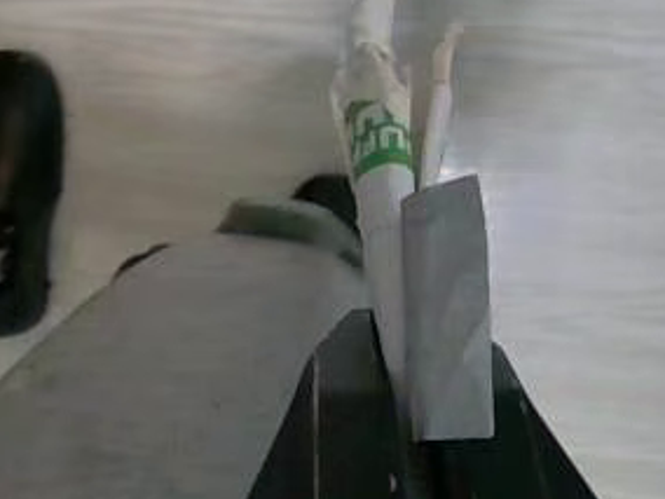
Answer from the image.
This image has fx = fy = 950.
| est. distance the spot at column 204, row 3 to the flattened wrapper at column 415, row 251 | 52 cm |
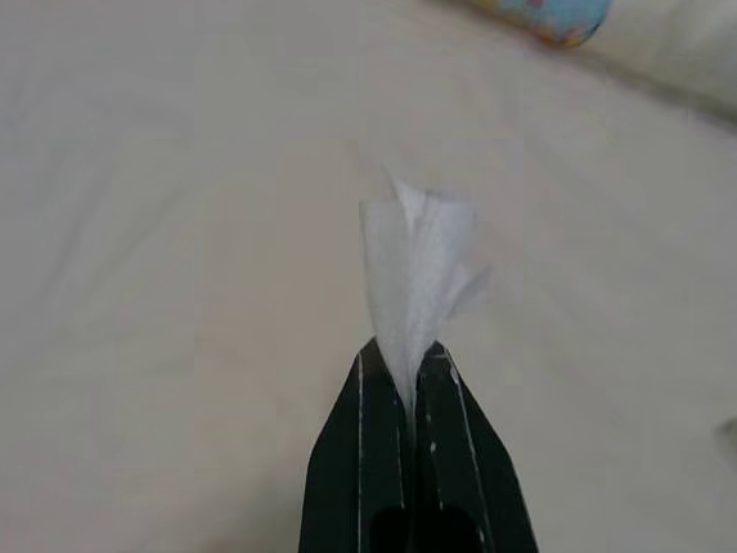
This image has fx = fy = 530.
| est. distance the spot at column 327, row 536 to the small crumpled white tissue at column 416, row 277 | 5 cm |
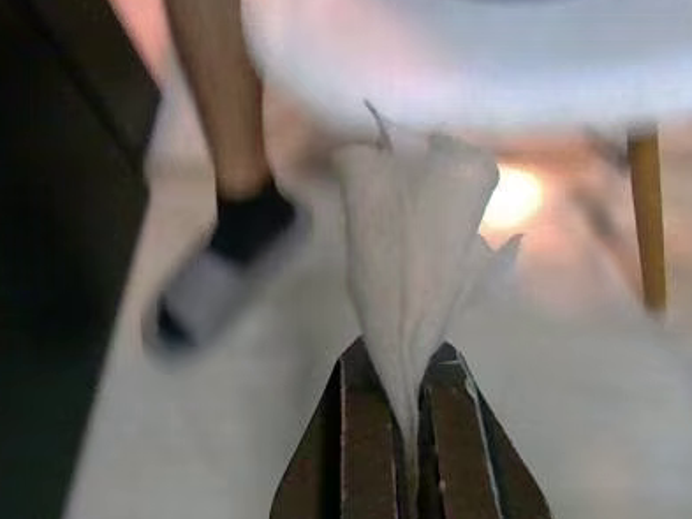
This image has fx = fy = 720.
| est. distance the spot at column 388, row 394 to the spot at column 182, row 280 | 87 cm |
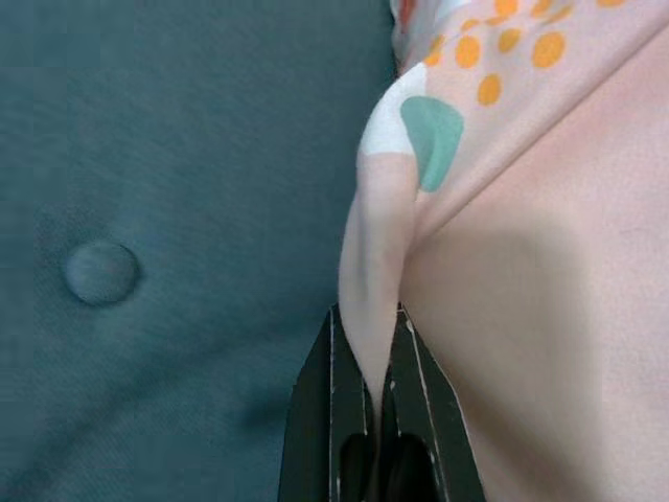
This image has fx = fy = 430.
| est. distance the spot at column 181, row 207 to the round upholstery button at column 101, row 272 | 3 cm |
